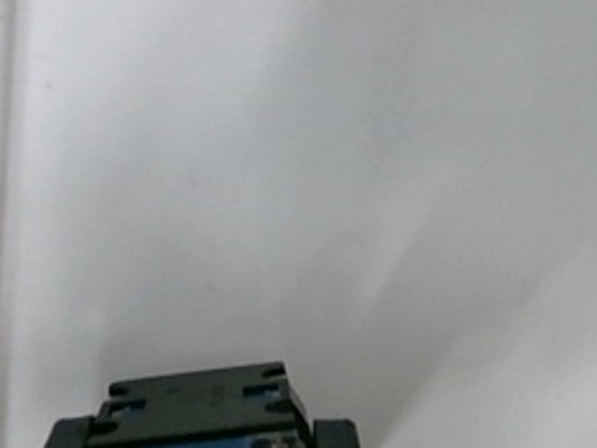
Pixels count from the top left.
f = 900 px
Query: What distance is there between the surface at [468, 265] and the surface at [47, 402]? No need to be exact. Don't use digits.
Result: nine centimetres
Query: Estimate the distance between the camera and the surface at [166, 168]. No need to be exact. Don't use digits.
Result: seventeen centimetres
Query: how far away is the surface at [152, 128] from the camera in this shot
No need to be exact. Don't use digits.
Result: sixteen centimetres
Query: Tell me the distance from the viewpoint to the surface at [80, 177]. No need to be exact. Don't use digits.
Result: sixteen centimetres
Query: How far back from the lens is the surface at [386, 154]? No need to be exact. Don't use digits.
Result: seventeen centimetres
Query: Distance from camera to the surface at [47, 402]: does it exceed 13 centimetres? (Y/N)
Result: Y
